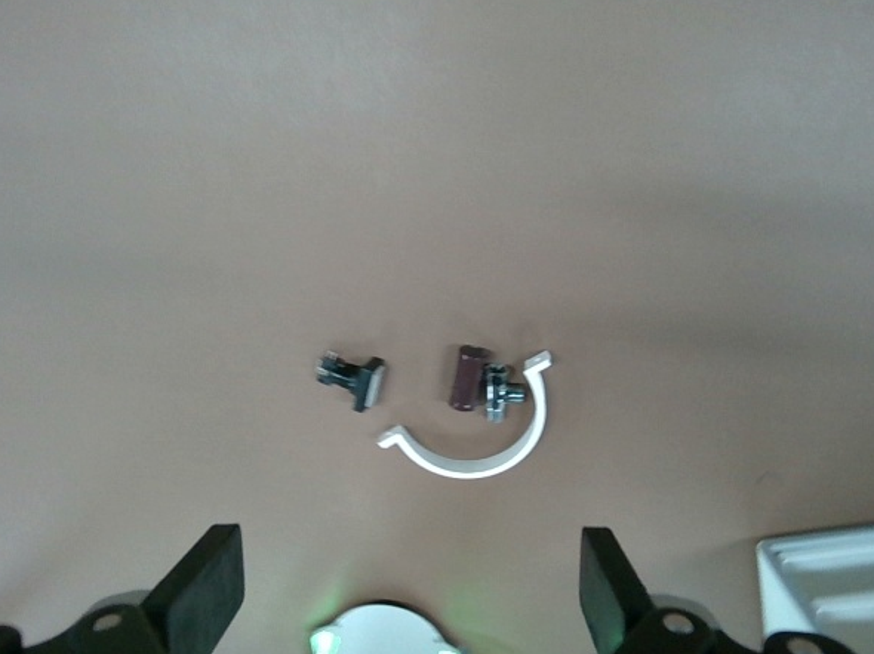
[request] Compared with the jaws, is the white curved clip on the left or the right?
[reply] left
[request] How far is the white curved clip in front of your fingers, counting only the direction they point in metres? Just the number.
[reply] 0.434
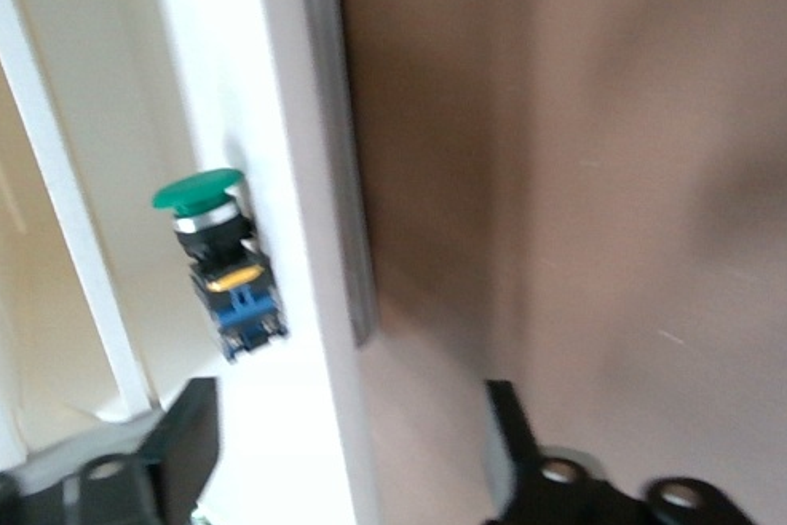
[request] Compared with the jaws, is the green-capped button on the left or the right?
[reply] left
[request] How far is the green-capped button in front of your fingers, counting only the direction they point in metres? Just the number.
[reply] 0.107
